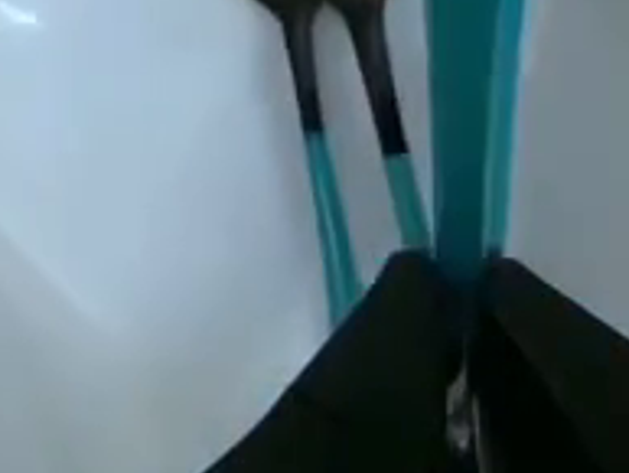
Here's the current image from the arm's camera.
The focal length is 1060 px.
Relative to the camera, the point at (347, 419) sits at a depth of 3 in.
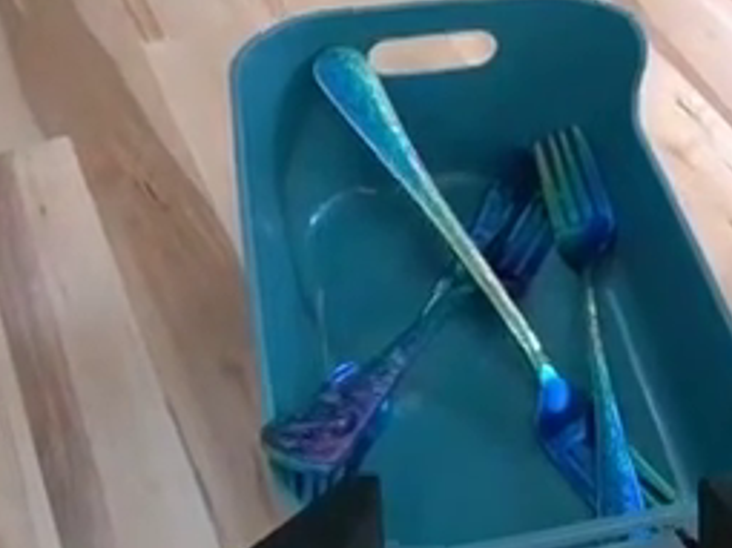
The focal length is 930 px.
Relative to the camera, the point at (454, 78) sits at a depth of 14 in.
